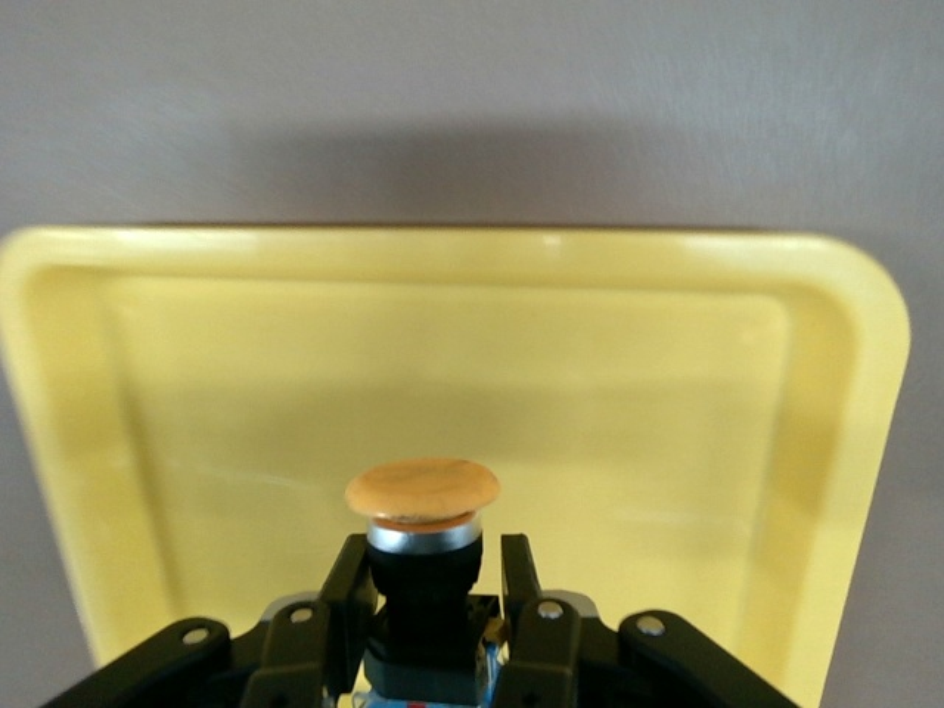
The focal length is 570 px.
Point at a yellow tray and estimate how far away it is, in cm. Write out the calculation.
Pixel: (673, 397)
Endpoints: (31, 449), (877, 471)
Size in the image = sqrt((877 - 31)^2 + (471 - 449)^2) = 846 px
True size: about 33.4 cm
Distance from the camera = focal length * true size / size in the image = 570 * 33.4 / 846 = 22.5 cm
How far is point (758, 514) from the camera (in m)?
0.224
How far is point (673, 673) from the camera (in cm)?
9.5
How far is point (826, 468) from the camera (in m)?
0.193
